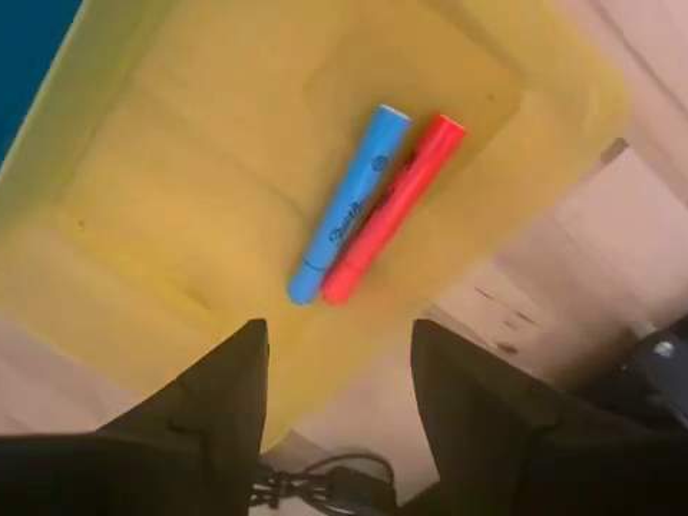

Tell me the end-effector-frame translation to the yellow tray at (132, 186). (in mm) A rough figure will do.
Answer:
left: 106 millimeters, then up: 3 millimeters, then forward: 167 millimeters
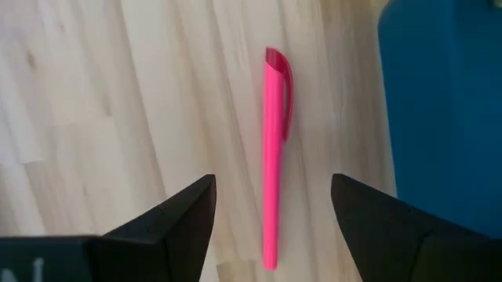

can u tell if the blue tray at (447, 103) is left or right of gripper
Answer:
right
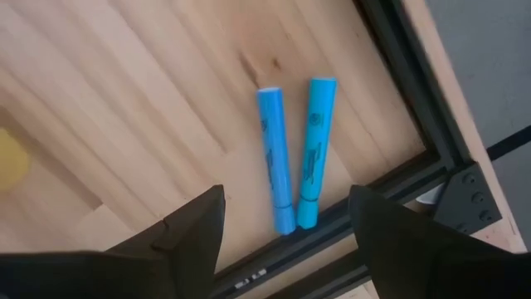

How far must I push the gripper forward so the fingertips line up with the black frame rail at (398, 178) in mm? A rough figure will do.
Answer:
96 millimeters
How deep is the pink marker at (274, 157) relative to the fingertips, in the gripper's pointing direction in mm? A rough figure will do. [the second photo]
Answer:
44 millimeters
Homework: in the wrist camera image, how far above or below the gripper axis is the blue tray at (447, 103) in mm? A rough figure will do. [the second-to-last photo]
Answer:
up: 27 millimeters
